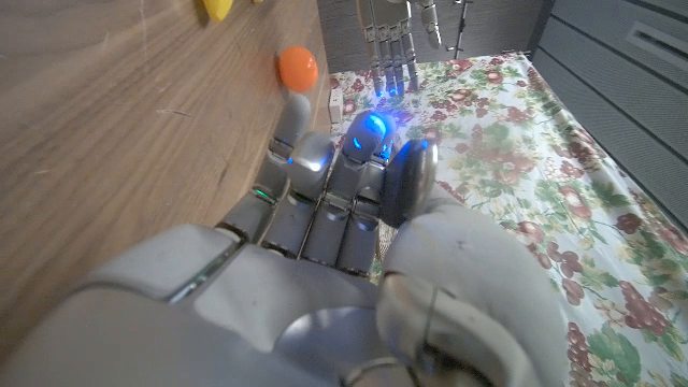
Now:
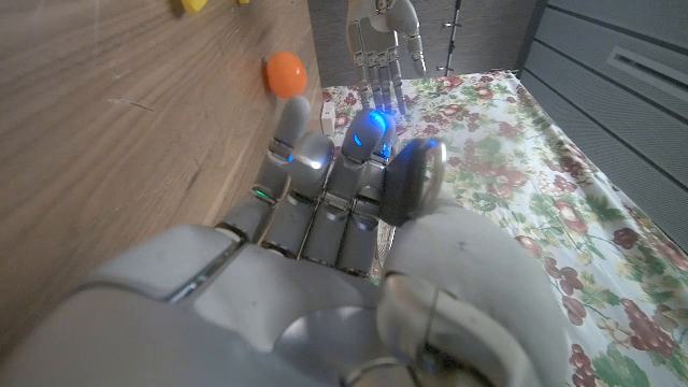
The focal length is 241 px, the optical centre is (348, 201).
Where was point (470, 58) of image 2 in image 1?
[481, 37]
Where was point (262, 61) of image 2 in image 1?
[275, 56]
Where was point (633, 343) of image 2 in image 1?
[627, 322]
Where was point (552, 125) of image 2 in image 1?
[562, 109]
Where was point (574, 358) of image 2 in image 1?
[570, 335]
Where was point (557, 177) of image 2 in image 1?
[564, 163]
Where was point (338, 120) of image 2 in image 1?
[345, 107]
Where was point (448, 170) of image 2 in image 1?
[455, 159]
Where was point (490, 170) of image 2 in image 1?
[497, 156]
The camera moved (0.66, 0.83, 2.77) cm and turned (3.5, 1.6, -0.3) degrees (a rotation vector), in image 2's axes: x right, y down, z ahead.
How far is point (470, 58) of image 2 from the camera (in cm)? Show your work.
In image 1: (481, 37)
Lens distortion: small, but non-square pixels can throw off triangulation
Depth by eye ~ 189.1 cm
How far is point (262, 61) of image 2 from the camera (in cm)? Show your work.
In image 1: (275, 56)
Lens distortion: small, but non-square pixels can throw off triangulation
Depth by eye ~ 43.5 cm
